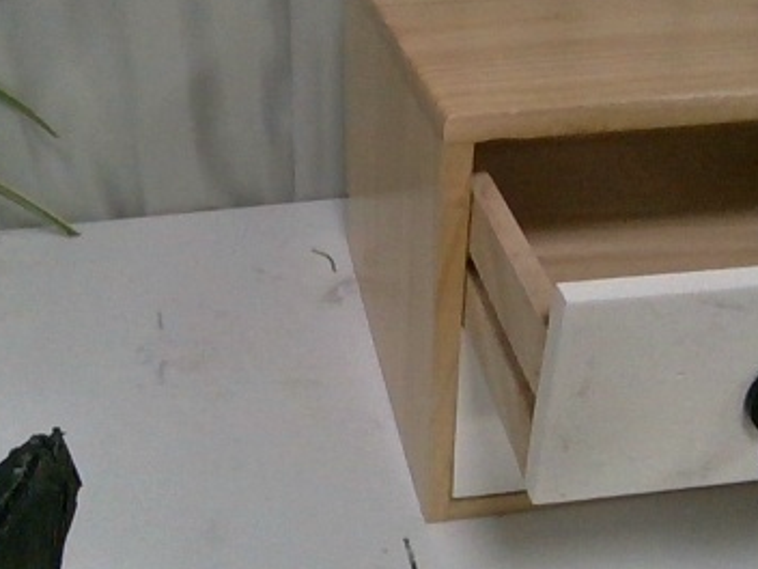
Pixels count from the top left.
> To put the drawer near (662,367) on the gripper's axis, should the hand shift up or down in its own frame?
It's down.
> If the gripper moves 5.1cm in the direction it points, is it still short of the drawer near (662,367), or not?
Yes.
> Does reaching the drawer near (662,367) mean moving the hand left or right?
Looks like right.
